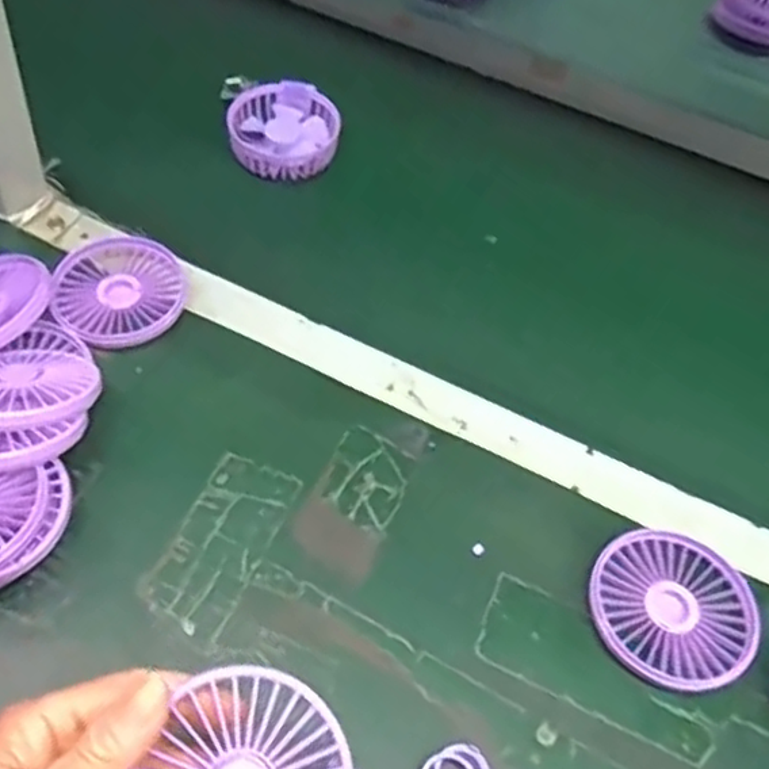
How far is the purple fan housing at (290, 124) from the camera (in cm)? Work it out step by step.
Edge pixels: (225, 128), (341, 128)
Physical span ≈ 9.5 cm
Span in the image = 341 − 225 = 116 px
Focal length ≈ 820 px
Depth = focal length × physical span ÷ span in the image = 820 × 9.5 ÷ 116 = 67.2 cm
